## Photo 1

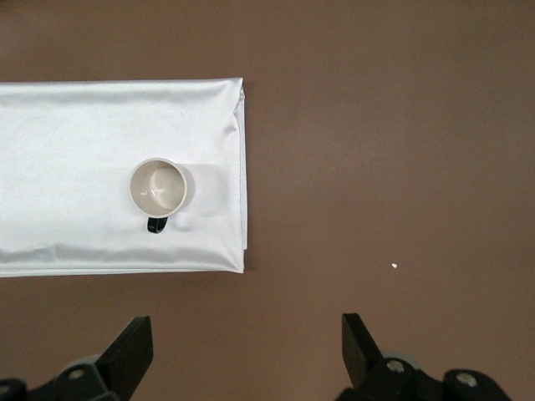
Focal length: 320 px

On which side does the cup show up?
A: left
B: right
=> A
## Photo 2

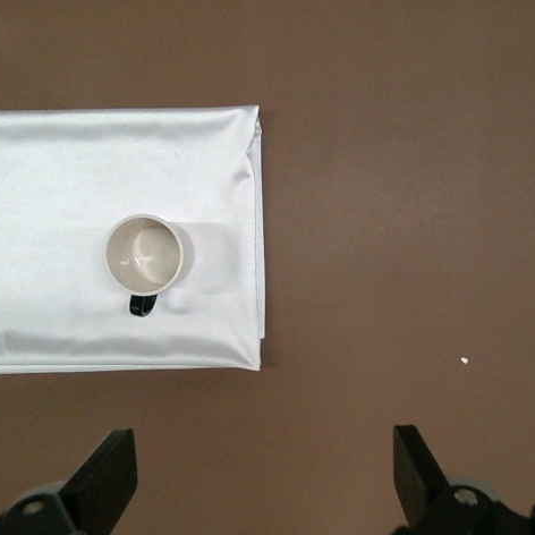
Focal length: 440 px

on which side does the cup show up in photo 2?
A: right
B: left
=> B
